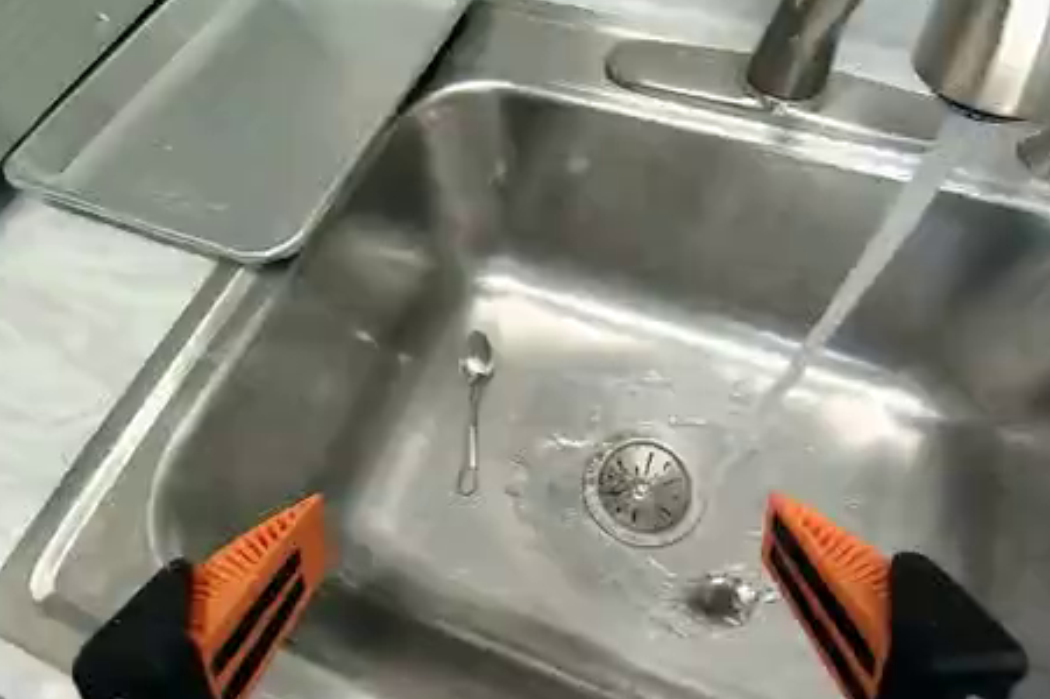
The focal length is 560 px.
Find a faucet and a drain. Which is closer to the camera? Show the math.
Faucet: at (1009, 45), depth ≈ 16.4 cm
Drain: at (636, 488), depth ≈ 50.5 cm
Comparison: 16.4 < 50.5
Answer: faucet
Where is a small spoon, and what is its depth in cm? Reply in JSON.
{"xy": [476, 364], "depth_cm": 54.5}
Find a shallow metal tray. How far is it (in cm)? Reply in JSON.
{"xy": [217, 131], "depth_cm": 41.0}
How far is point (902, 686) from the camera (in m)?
0.11
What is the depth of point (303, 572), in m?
0.17
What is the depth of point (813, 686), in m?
0.43
